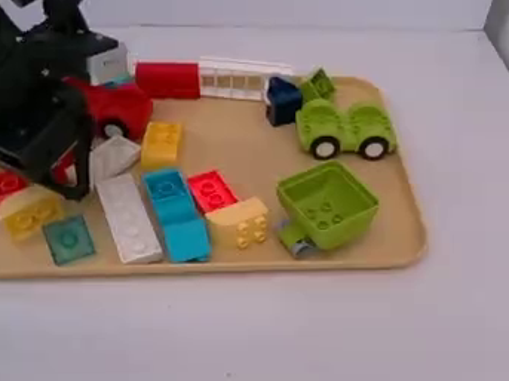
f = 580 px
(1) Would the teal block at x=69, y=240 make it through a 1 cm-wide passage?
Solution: No.
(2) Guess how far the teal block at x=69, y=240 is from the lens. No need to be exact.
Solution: Approx. 46 cm.
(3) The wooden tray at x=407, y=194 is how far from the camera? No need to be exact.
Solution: Approx. 54 cm.
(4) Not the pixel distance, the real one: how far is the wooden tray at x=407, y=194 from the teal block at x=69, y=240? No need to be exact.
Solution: Approx. 30 cm.
